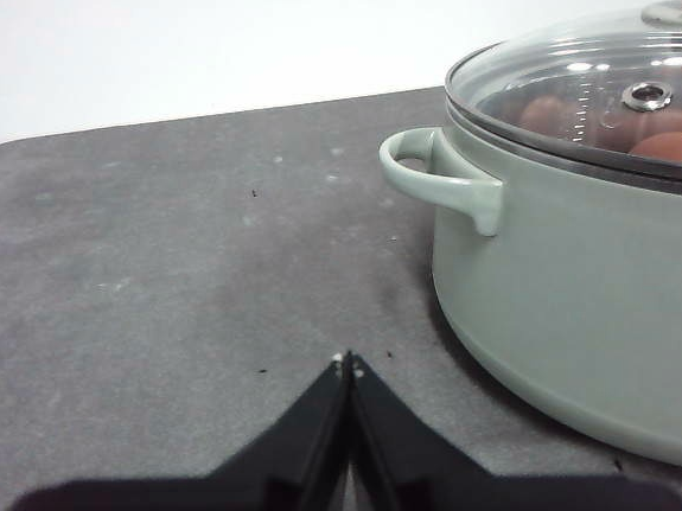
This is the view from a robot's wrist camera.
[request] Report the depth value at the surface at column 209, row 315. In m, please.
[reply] Roughly 0.353 meters.
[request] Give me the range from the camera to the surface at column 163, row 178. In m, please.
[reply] Roughly 0.558 meters.
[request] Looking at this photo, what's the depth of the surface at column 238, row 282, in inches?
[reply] Roughly 15.1 inches.
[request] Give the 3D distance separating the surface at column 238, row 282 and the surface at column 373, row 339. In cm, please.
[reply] Roughly 11.6 centimeters.
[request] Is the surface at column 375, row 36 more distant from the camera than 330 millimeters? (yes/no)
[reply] Yes.
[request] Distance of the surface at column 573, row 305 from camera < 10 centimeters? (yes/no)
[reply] No.
